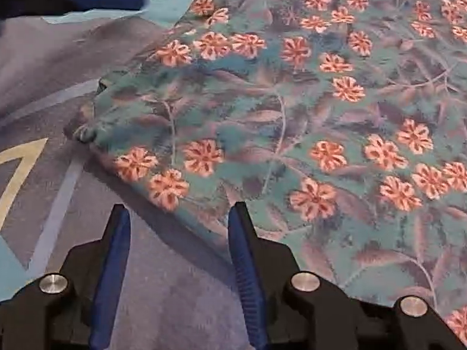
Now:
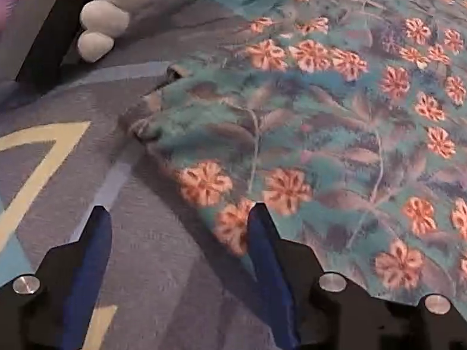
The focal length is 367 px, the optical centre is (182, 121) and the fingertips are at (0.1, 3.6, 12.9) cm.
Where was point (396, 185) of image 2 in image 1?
[301, 133]
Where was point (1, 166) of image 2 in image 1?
out of view
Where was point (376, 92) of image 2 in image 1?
[279, 63]
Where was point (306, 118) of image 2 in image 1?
[211, 97]
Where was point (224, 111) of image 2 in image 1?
[143, 106]
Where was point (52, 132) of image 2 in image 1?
[18, 151]
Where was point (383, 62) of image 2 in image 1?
[281, 36]
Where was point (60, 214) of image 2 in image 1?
[33, 213]
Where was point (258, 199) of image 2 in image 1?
[181, 168]
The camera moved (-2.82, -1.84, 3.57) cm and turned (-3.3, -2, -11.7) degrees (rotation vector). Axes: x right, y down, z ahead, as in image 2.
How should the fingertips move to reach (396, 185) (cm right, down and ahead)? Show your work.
In image 1: (301, 133)
Lens distortion: too large to triangulate
Depth: about 13.5 cm
Right of the camera: about 9.1 cm
Down from the camera: about 2.7 cm
From the fingertips = (right, down, depth) - fingertips = (9.1, 2.7, 13.5) - (0.1, 3.6, 12.9) = (9.0, -0.9, 0.6) cm
Would closing now pinch that exact spot? no
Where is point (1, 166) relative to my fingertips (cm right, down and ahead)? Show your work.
In image 1: out of view, so can't triangulate
Depth: about 16.6 cm
Right of the camera: about -9.0 cm
Down from the camera: about 2.3 cm
From the fingertips = (right, down, depth) - fingertips = (-9.0, 2.3, 16.6) - (0.1, 3.6, 12.9) = (-9.1, -1.3, 3.7) cm
Would closing now pinch that exact spot? no
